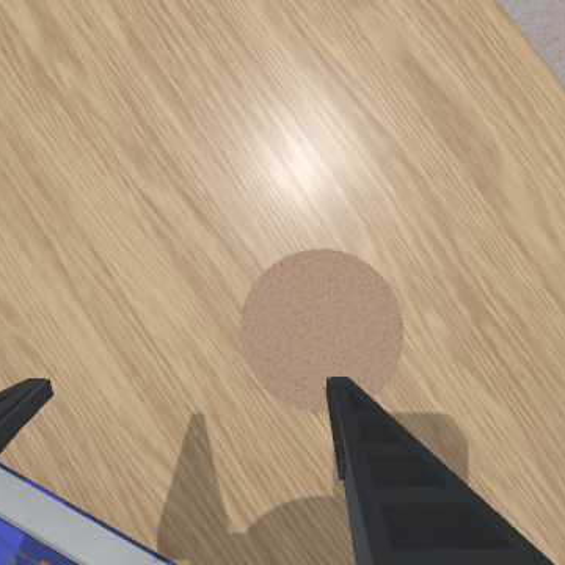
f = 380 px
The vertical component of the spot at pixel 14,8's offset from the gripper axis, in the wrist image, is 14.6 cm up.
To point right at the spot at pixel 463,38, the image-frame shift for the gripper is up.
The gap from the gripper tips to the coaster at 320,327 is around 10.7 cm.
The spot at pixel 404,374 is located 13.3 cm from the end effector's fingertips.
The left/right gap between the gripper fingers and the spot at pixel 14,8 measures 13.7 cm to the left.
